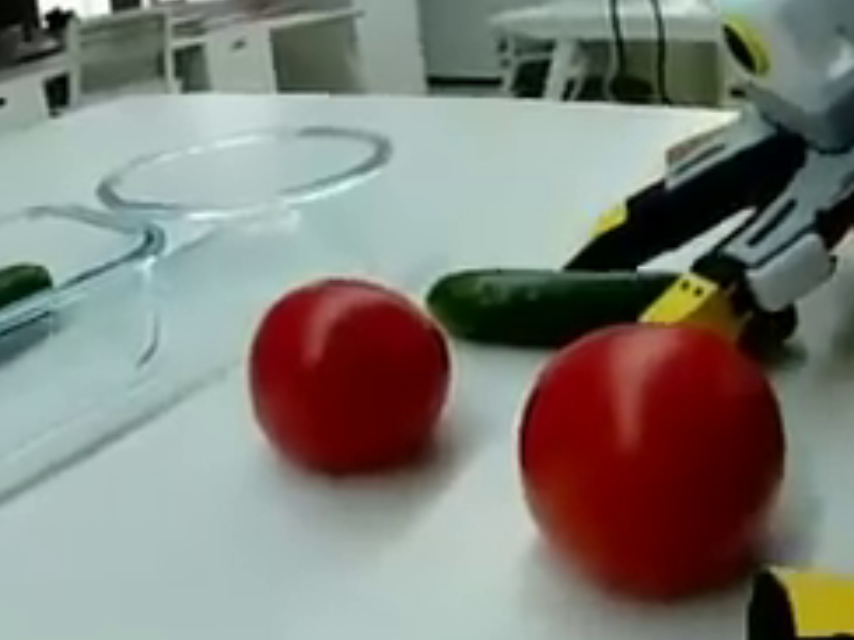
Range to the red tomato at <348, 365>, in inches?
Approx. 8.9in
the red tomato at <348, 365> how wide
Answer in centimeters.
Approx. 6.6cm
